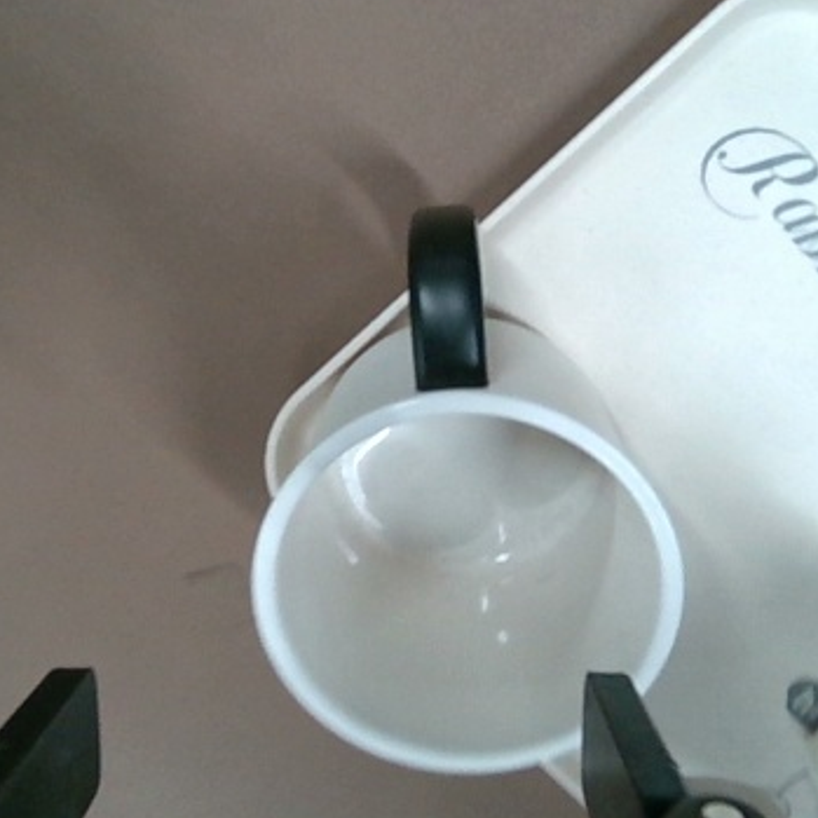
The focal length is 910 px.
### Is the black handle situated within 18 cm of the tips of the gripper's fingers, straight-line?
1: No
2: Yes
2

### what side of the gripper is the cup on, horizontally speaking, in this image?
1: left
2: right
2

### If a person carried the cup to the black handle, would they be moving it farther from the camera or closer to the camera?
1: farther
2: closer
2

### Considering only the image's vertical axis, to reach the black handle, which way does the cup need to move?
1: down
2: up
2

